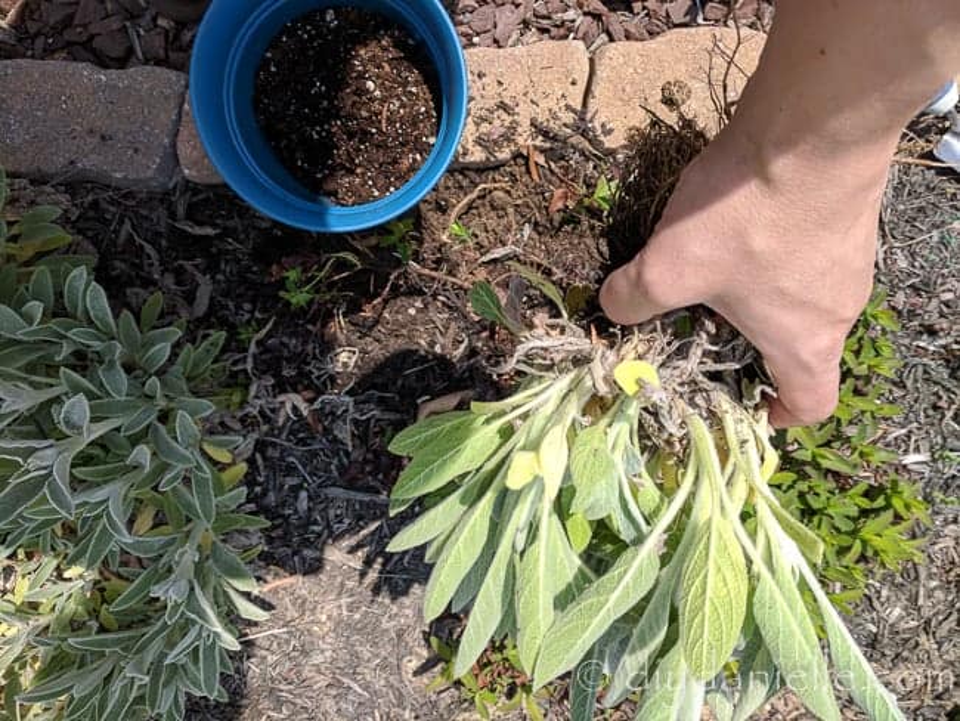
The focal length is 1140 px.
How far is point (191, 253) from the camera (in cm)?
66.9
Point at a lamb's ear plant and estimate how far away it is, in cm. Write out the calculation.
Location: (626, 535)
Edge pixels: (440, 415), (901, 717)
Apparent size = sqrt((901 - 440)^2 + (717 - 415)^2) = 551 px
True size: about 24.2 cm
Distance = focal length * true size / apparent size = 1140 * 24.2 / 551 = 50.1 cm
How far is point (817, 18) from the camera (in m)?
0.397
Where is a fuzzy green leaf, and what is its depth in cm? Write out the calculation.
Location: (492, 590)
Edge pixels: (458, 677), (530, 486)
Apparent size = sqrt((530 - 458)^2 + (677 - 486)^2) = 204 px
True size: about 8.9 cm
Distance = focal length * true size / apparent size = 1140 * 8.9 / 204 = 49.7 cm
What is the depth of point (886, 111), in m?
0.397
